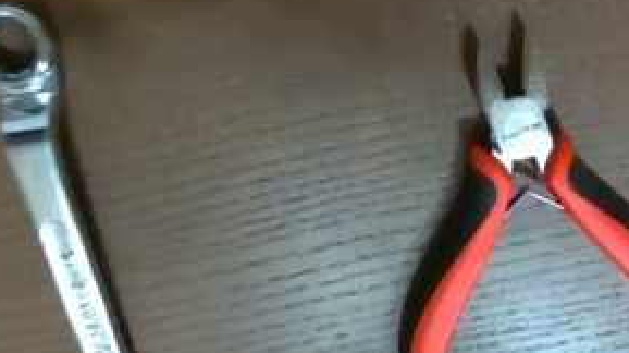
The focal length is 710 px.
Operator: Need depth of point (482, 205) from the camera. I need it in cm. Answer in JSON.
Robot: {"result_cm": 17.1}
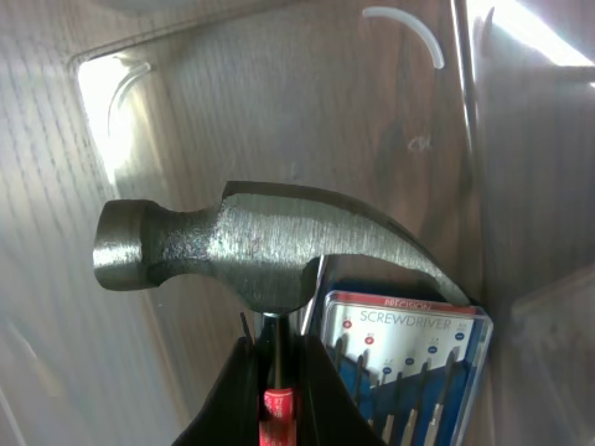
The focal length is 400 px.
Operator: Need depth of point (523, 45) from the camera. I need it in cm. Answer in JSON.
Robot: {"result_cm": 16.1}
